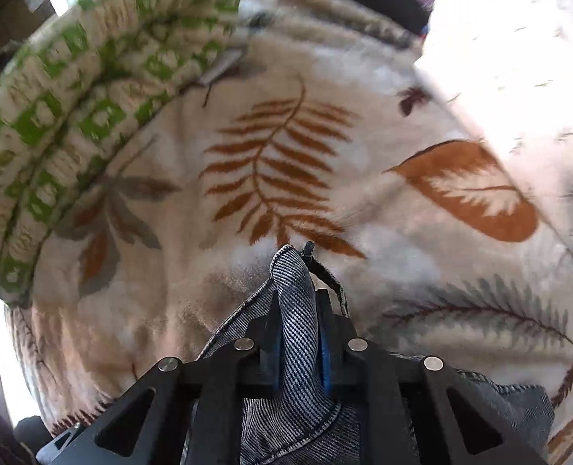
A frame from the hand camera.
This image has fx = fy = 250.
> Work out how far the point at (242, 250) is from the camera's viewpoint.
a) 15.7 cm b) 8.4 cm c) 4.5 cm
a)
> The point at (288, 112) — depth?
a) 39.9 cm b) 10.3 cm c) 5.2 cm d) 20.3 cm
d)
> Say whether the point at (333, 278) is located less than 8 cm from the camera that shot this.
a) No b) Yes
a)
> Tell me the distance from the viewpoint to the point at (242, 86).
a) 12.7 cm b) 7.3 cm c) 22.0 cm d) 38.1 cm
c)
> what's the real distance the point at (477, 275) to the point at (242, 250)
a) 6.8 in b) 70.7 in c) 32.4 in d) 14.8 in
a)
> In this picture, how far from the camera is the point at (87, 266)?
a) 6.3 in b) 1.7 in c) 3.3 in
a)
